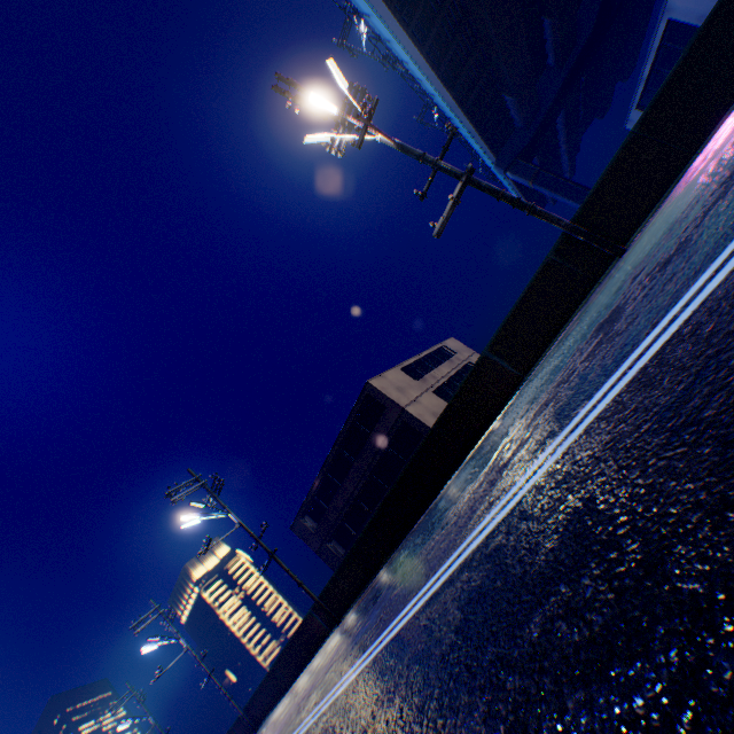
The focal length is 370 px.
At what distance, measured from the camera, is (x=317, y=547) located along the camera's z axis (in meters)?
30.3

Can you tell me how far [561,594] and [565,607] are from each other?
77mm

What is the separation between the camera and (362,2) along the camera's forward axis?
17422 millimetres

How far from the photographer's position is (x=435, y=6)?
1931 centimetres

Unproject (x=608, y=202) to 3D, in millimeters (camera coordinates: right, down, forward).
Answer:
(5340, -3640, 8117)

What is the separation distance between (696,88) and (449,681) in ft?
34.7

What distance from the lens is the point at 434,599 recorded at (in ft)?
9.42

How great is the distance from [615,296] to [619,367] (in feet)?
9.89

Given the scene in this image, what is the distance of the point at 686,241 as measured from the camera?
3.09 metres

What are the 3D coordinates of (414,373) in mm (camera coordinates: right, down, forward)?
(4049, 537, 31219)

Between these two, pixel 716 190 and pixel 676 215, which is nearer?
pixel 716 190

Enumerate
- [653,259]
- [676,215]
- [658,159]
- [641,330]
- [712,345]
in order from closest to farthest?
1. [712,345]
2. [641,330]
3. [653,259]
4. [676,215]
5. [658,159]

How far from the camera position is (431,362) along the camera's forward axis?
106 ft

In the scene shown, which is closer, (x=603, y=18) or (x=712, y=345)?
(x=712, y=345)

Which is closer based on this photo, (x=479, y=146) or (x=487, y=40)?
(x=487, y=40)

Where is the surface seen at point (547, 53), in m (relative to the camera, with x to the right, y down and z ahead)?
(16.60, -28.82, 33.72)

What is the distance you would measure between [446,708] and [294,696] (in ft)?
41.4

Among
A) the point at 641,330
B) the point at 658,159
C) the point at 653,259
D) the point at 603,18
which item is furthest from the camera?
the point at 603,18

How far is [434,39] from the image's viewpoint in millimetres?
21062

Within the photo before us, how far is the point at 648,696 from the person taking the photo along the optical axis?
2.35 feet

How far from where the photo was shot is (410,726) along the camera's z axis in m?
1.67

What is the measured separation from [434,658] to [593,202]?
9.45m

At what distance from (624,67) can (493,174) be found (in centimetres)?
4436
